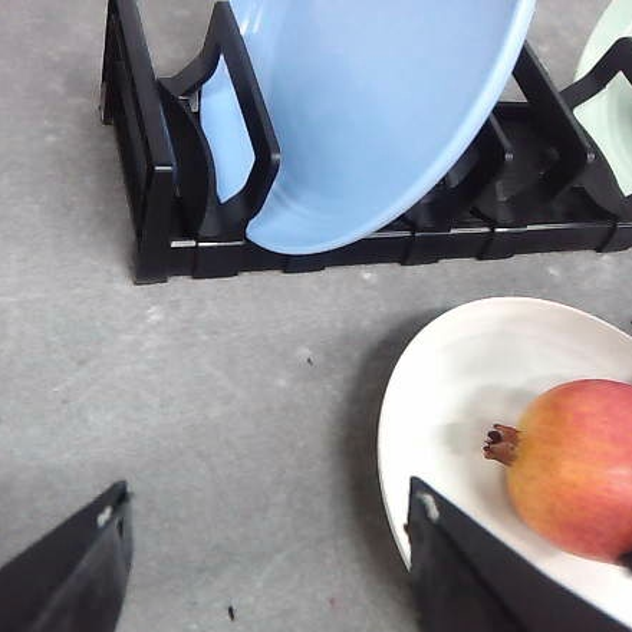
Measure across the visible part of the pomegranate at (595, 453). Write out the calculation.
True span ≈ 7.2 cm
Edges: (575, 381), (624, 552)
Span in the image = √((624 − 575)² + (552 − 381)²) = 178 px
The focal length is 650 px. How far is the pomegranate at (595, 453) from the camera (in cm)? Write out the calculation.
Depth = focal length × true span ÷ span in the image = 650 × 7.2 ÷ 178 = 26.3 cm
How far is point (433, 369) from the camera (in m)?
0.328
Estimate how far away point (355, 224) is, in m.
0.278
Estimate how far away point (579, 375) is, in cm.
36.2
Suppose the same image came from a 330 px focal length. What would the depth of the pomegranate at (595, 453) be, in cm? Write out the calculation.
Depth = focal length × true span ÷ span in the image = 330 × 7.2 ÷ 178 = 13.3 cm
